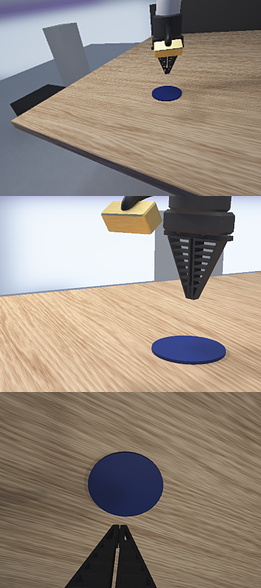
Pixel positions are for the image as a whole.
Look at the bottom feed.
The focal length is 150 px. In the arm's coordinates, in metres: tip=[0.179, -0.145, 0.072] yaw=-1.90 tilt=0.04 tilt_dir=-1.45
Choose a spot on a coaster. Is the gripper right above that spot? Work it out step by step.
Coaster: at (125, 484)
Going straight down, the gripper lands at: (123, 489)
Gap right in the picture ≈ 0.003 m
Gap up in the picture ≈ 0.007 m
Picture right, in the arm's axes = (cos(yaw), sin(yaw)) = (cos(-1.90), sin(-1.90)) = (-0.323, -0.946)
Picture up, in the arm's axes = (-sin(yaw), cos(yaw)) = (0.946, -0.323)
Move = gap right × picture right + gap up × picture up = 0.003 × (-0.323, -0.946) + 0.007 × (0.946, -0.323) = (0.006, -0.005) m
Goal = tip + move = (0.179, -0.145) + (0.006, -0.005) = (0.185, -0.150) m
Length of the move = √(0.006² + (-0.005)²) = 0.008 m
Lined up (within 0.02 m)? 0.008 < 0.02, so yes
